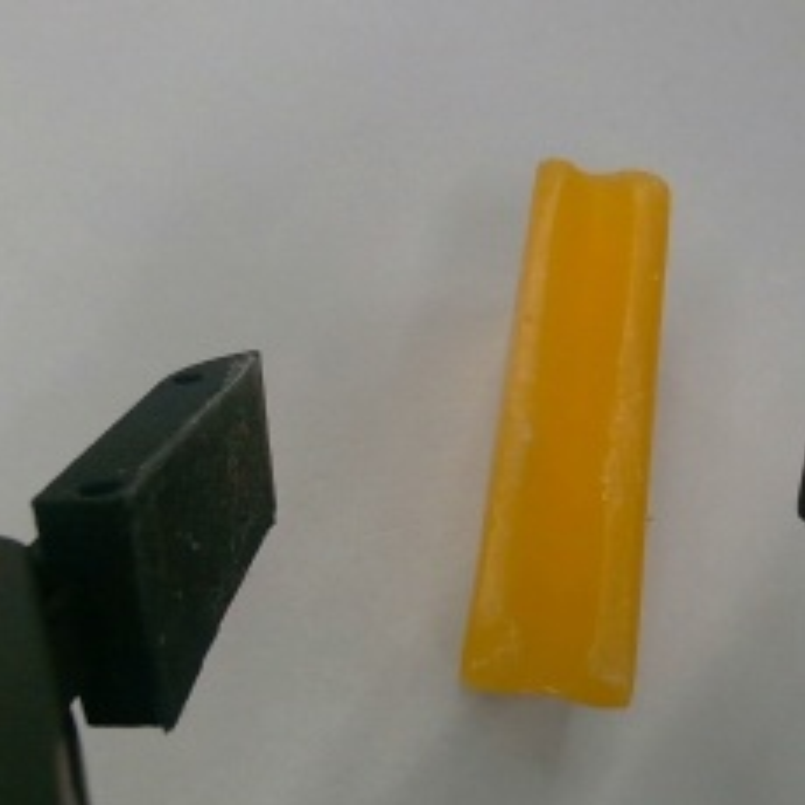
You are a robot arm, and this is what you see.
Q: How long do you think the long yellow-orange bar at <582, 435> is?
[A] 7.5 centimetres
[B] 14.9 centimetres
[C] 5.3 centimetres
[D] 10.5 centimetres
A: [D] 10.5 centimetres
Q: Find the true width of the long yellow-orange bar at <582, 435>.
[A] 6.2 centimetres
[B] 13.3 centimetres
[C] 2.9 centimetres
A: [C] 2.9 centimetres
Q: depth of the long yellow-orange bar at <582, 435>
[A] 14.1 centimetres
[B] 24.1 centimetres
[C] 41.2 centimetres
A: [A] 14.1 centimetres
